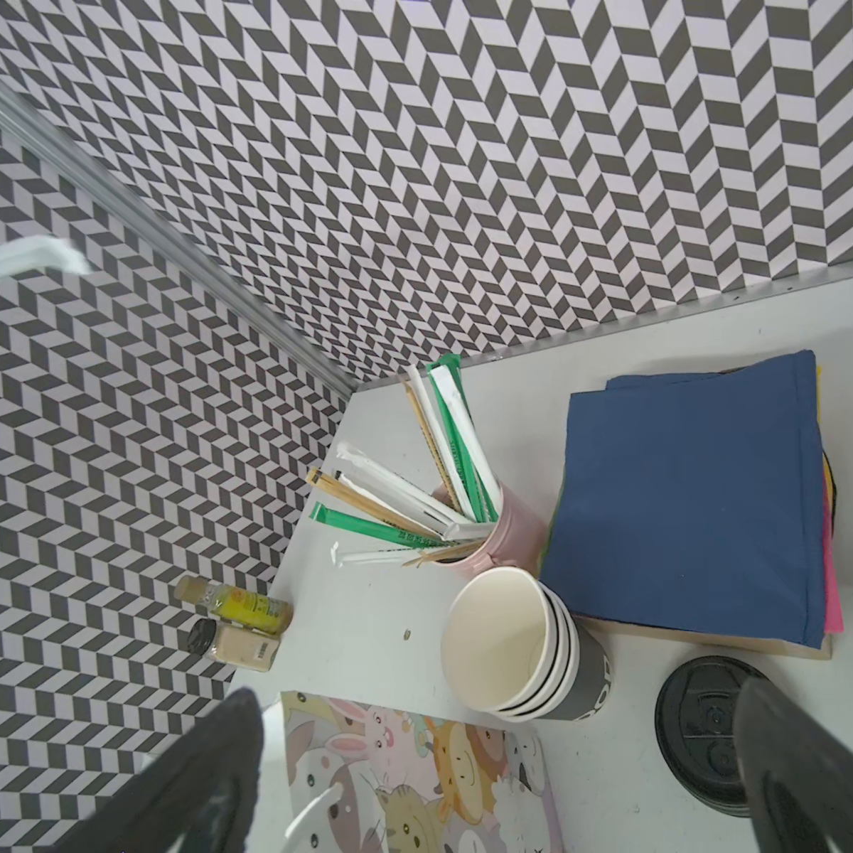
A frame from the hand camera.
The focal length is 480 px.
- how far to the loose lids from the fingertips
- Approx. 294 mm
